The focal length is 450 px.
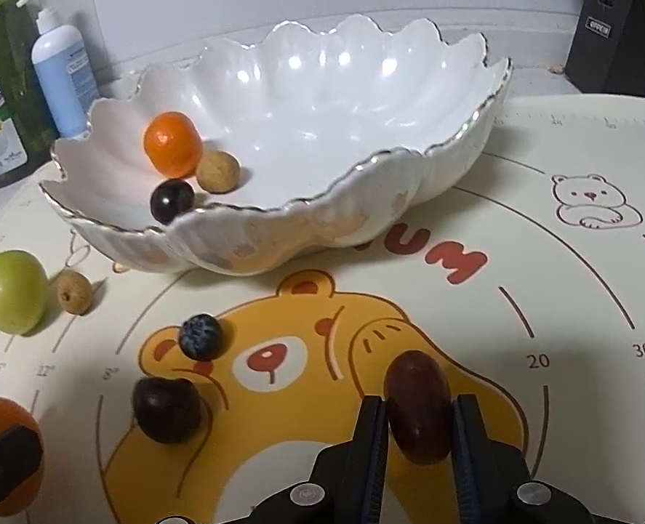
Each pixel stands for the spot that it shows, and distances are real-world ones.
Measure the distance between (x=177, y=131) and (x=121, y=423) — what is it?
0.185 m

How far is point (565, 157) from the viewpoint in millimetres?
266

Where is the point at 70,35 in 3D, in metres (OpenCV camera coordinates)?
(-0.276, -0.233, 0.372)

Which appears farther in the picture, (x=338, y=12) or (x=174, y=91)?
(x=338, y=12)

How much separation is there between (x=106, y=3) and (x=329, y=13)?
0.831 ft

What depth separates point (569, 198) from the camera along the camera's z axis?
232 mm

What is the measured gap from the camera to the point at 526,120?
309 millimetres

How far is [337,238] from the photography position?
0.183 meters

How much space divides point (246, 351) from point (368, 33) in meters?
0.271

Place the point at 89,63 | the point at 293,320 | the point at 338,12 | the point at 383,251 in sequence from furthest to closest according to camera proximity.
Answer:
the point at 89,63 → the point at 338,12 → the point at 383,251 → the point at 293,320

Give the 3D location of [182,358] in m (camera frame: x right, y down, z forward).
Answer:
(-0.066, 0.043, 0.196)

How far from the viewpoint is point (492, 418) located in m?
0.148

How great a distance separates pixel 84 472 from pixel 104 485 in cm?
1.4

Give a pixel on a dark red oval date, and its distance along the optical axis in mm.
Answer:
(419, 409), 106 mm

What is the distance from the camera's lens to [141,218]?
265mm

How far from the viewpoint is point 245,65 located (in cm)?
35.7

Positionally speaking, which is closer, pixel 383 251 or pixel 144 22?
pixel 383 251

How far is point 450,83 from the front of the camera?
0.275 metres
